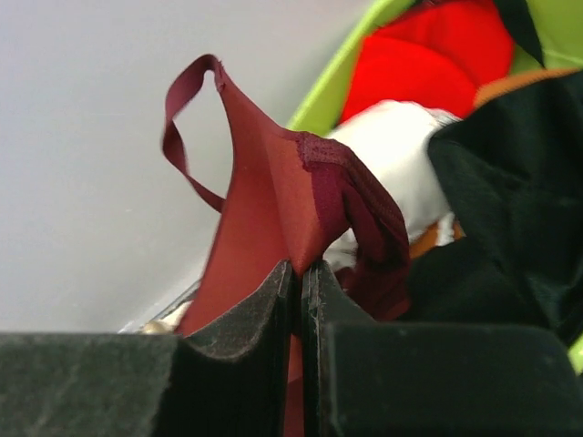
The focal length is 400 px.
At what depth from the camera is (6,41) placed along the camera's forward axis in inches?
11.26

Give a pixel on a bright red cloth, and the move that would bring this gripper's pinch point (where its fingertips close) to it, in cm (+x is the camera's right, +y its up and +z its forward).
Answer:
[427,55], offset (10.5, 14.9, 15.7)

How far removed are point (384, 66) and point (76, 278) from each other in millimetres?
433

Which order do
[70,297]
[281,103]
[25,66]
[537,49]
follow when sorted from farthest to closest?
1. [70,297]
2. [281,103]
3. [25,66]
4. [537,49]

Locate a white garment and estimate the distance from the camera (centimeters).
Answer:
(391, 155), 27.1 centimeters

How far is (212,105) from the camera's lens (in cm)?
36.8

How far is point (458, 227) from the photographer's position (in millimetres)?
232

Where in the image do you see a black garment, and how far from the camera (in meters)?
[555, 182], 0.217 meters

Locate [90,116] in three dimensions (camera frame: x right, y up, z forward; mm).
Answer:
(-167, 86, 343)

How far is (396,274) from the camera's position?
18.0 cm

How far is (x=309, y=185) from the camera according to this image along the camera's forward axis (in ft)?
0.435

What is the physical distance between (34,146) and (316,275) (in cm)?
33.3

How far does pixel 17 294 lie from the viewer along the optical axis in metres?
0.496

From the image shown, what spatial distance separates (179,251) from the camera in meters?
0.515

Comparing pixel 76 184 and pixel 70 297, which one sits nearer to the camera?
pixel 76 184

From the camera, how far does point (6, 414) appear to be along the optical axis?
3.0cm

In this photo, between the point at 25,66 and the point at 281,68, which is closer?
the point at 25,66

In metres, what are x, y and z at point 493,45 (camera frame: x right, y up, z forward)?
(0.147, 0.126, 0.277)

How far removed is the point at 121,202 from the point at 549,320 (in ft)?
1.298

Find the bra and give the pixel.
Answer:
(272, 191)

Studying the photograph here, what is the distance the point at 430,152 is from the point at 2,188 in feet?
1.223
